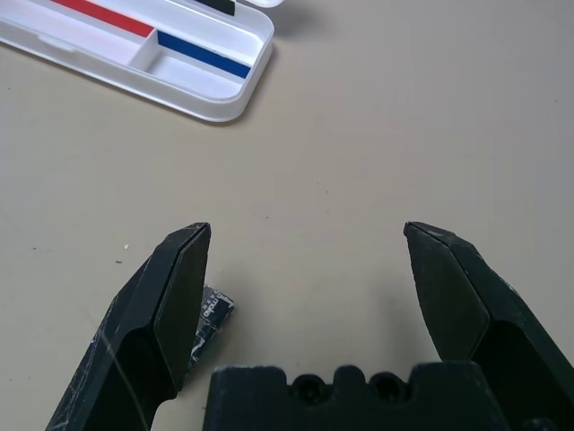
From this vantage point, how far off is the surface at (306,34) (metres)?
0.246 m.
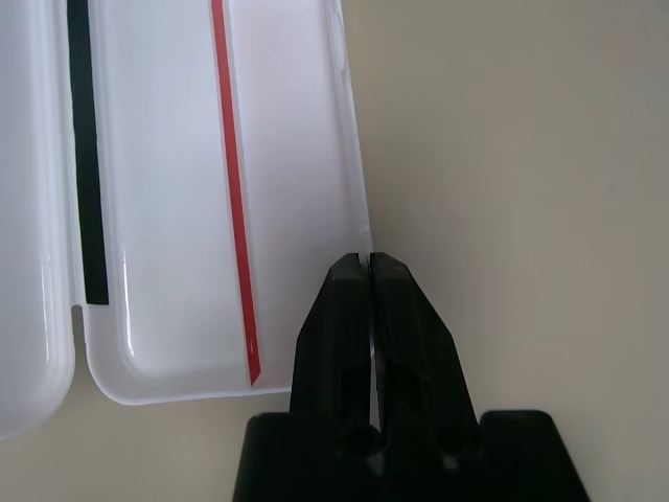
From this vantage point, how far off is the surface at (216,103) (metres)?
0.134 m.
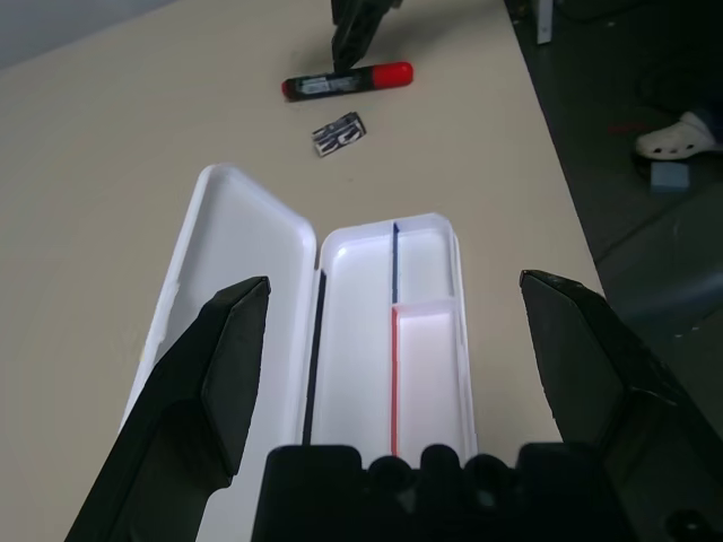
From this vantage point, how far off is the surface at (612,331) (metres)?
0.083 m.
